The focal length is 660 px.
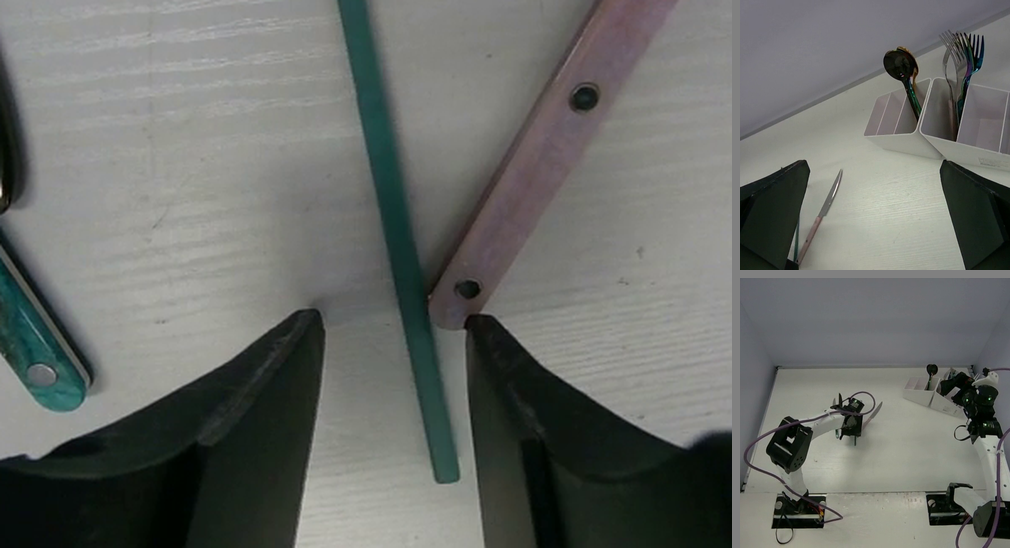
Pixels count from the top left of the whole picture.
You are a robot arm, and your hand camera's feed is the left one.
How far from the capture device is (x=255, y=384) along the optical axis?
101 mm

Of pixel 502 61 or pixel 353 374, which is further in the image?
pixel 353 374

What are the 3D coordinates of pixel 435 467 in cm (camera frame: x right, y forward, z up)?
(1.8, 17.2, -5.0)

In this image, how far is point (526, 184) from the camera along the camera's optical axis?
130 millimetres

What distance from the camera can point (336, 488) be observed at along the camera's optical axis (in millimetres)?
179

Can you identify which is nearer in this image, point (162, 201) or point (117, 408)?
point (162, 201)

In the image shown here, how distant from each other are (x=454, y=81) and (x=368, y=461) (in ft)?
0.33

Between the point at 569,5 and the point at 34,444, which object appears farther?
the point at 34,444

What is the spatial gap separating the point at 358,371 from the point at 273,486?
0.05 metres

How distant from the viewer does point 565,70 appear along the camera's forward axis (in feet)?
0.39

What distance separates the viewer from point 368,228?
5.47 inches

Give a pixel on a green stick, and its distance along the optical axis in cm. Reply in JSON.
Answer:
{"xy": [375, 124], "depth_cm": 12.7}

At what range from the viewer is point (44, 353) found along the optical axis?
15.0cm

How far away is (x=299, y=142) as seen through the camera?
13.0 cm

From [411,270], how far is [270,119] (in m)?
0.04

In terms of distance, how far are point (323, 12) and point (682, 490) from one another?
0.10m

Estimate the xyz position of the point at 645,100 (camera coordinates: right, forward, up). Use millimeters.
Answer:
(54, 123, 34)

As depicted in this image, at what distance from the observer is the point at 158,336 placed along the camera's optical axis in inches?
6.07
